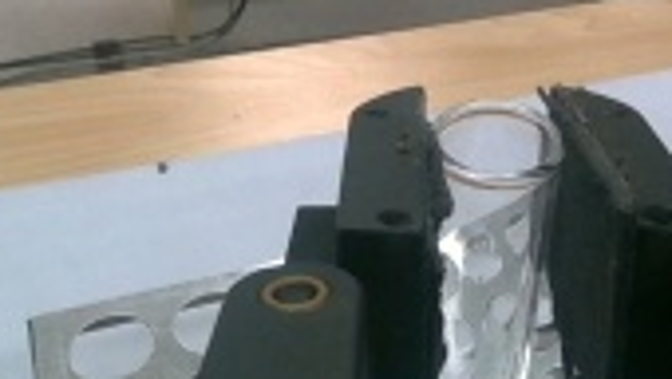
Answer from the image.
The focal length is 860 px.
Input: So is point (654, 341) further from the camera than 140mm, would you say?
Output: no
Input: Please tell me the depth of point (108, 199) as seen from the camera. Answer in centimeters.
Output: 34.4cm
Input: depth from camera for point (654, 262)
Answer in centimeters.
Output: 7.8cm
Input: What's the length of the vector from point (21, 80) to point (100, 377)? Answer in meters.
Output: 1.500m
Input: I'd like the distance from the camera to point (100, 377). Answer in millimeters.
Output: 193mm
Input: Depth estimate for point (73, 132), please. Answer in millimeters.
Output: 406mm
